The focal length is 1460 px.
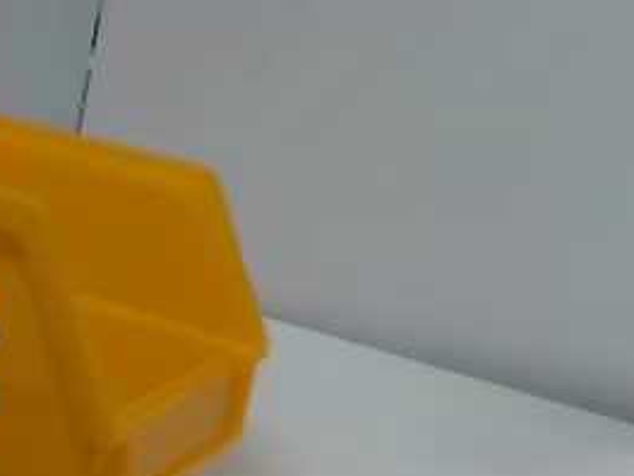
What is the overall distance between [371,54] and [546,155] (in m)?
0.11

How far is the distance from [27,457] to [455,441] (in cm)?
30.4

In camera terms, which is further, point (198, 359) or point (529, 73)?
point (529, 73)

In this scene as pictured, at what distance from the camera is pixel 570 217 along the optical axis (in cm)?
81.6

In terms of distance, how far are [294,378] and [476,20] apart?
22.9 cm

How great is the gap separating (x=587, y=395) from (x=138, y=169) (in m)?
0.37

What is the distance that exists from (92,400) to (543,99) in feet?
1.49

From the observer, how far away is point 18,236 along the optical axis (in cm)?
41.8

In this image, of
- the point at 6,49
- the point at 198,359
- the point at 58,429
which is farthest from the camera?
the point at 6,49

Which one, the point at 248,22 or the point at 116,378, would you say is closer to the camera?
the point at 116,378

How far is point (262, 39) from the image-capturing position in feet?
2.78

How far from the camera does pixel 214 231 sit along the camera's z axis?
54.1 centimetres

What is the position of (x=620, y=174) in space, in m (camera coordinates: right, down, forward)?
(0.164, -0.035, 0.807)

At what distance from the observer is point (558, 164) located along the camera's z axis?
2.671ft

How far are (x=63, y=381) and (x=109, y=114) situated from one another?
0.47 metres

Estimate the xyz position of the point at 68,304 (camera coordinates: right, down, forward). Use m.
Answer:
(-0.072, 0.019, 0.420)

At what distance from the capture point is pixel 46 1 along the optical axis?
812 millimetres

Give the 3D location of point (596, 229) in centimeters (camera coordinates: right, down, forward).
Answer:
(15.2, -0.5, 81.4)

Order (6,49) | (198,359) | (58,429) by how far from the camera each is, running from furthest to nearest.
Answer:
(6,49) → (198,359) → (58,429)

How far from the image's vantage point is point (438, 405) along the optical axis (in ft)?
2.44

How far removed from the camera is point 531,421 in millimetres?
755

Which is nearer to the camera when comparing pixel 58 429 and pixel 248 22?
pixel 58 429

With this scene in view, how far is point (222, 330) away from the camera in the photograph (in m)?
0.55
